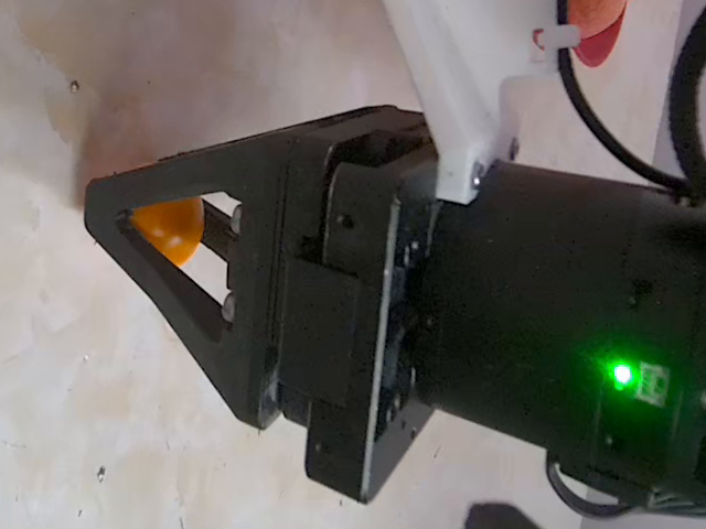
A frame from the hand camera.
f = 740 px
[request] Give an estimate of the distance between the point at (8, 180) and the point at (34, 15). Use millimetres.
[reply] ~46 mm
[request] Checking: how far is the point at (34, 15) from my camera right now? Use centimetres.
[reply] The depth is 19.0 cm.
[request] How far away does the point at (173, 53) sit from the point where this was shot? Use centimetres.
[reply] The camera is 24.2 cm from the point at (173, 53).
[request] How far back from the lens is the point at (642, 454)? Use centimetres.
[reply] The depth is 17.2 cm.
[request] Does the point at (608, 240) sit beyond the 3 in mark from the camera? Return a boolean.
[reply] true
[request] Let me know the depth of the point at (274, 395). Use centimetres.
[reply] 18.6 cm.
